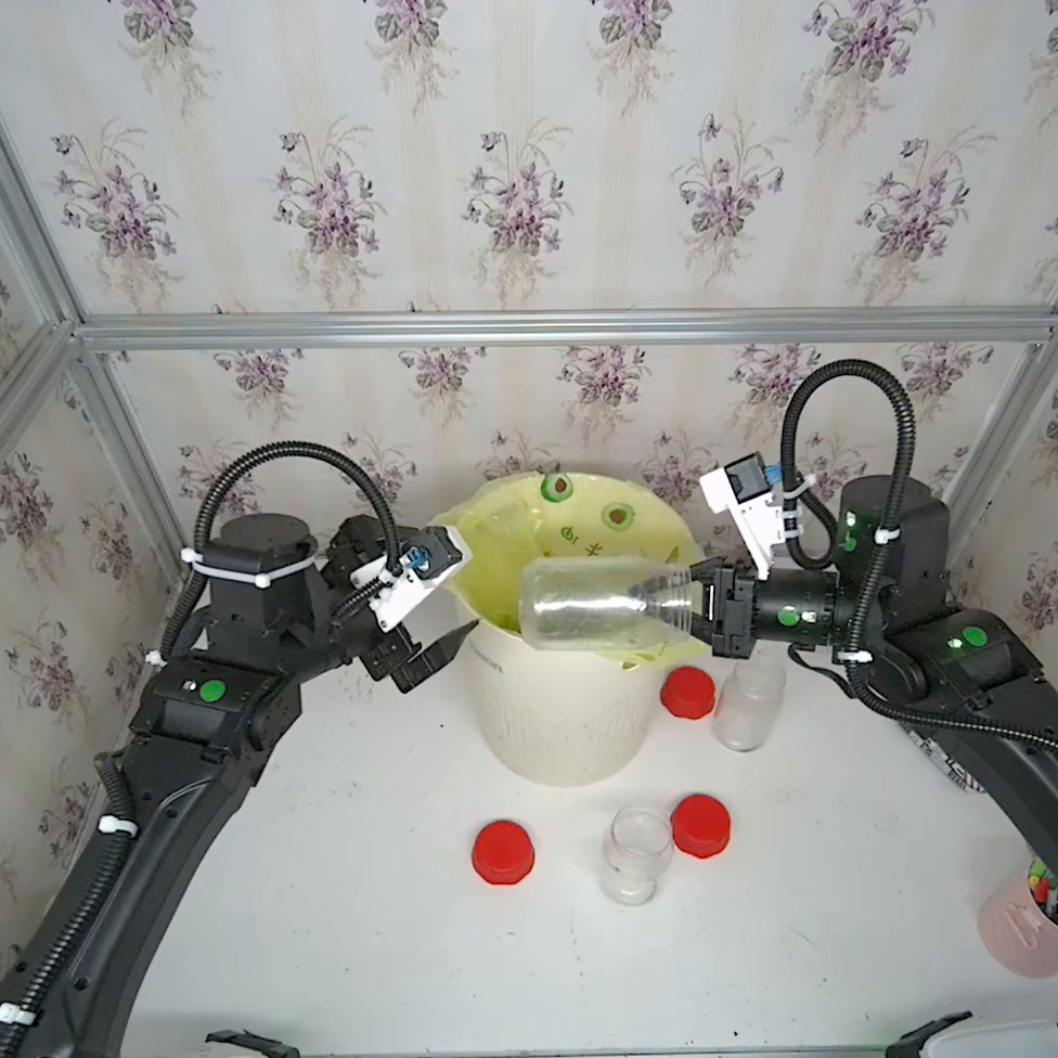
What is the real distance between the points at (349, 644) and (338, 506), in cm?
64.5
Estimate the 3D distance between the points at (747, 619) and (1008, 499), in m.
0.781
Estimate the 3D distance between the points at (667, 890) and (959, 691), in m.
0.497
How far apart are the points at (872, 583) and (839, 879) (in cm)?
53.0
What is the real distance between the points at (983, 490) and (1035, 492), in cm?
10.1
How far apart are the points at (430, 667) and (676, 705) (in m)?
0.487
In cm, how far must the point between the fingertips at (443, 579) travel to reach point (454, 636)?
7.7
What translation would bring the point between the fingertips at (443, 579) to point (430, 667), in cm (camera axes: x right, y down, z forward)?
-0.2, 7.5, -6.5
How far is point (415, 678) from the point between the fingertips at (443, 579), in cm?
10.1
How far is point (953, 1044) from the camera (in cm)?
62.2
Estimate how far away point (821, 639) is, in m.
0.592
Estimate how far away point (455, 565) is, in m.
0.585
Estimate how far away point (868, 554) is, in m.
0.519
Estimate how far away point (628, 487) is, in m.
0.885
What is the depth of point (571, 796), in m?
0.975
